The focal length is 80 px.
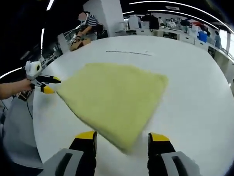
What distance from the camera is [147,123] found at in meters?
0.130

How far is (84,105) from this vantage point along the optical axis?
190 millimetres

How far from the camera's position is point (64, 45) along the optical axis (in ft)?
13.607

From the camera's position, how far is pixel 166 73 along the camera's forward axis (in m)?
0.221

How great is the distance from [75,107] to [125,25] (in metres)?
2.876

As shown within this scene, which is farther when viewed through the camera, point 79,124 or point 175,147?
point 79,124

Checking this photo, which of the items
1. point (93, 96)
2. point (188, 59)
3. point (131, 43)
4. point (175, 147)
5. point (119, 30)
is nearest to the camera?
point (175, 147)

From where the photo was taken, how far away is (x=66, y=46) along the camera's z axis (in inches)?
166.08

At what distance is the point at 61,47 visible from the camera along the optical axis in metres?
4.064

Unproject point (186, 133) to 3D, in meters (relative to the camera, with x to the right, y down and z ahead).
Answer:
(0.122, 0.078, 0.091)

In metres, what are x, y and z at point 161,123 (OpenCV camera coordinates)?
(0.080, 0.062, 0.123)

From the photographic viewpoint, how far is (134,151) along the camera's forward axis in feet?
0.323

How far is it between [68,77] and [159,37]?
869 millimetres

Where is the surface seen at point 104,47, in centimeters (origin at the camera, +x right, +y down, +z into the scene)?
(-10.3, -31.7, 59.5)

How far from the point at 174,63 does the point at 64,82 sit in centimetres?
46.5

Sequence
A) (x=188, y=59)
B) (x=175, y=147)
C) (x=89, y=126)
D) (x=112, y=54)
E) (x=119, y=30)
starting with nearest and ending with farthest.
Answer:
(x=175, y=147), (x=89, y=126), (x=188, y=59), (x=112, y=54), (x=119, y=30)

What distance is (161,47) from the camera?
409 millimetres

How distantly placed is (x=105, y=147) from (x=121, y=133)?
38 mm

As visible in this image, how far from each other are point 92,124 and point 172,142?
0.152 metres

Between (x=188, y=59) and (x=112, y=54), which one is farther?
(x=112, y=54)

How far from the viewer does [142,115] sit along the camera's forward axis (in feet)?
0.466

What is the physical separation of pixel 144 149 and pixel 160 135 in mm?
43
